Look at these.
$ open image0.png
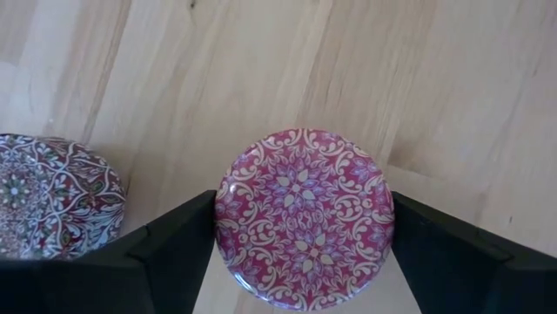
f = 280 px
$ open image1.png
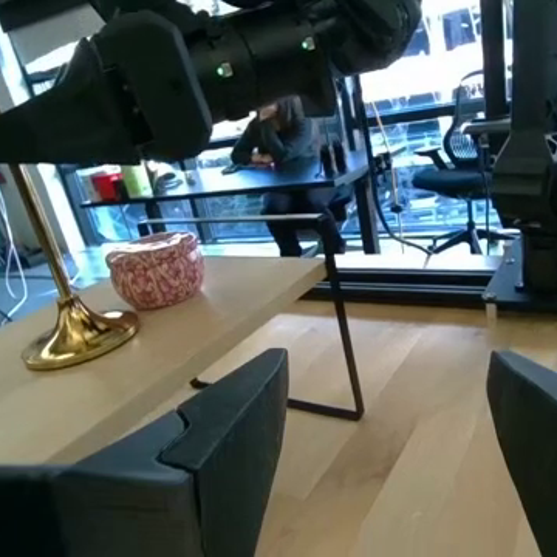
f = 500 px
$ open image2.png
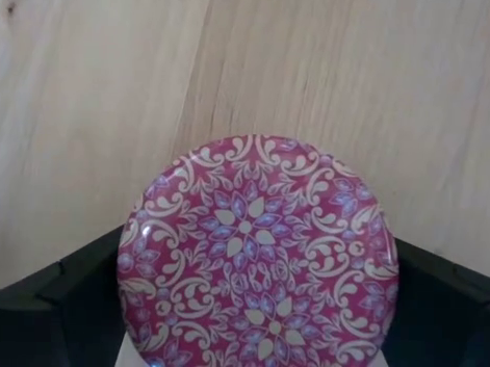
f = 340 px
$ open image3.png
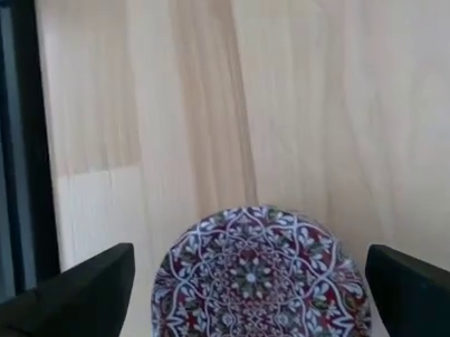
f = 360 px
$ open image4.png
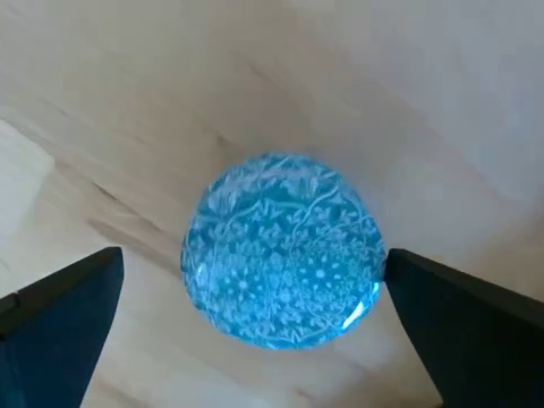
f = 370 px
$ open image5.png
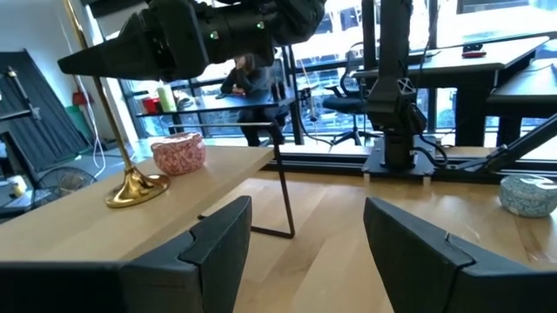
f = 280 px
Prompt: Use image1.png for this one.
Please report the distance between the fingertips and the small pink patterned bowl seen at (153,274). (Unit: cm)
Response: 26.3 cm.

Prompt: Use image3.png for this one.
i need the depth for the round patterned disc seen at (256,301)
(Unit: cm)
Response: 9.8 cm.

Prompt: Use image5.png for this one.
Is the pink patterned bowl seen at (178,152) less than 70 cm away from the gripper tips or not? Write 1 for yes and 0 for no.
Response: 1

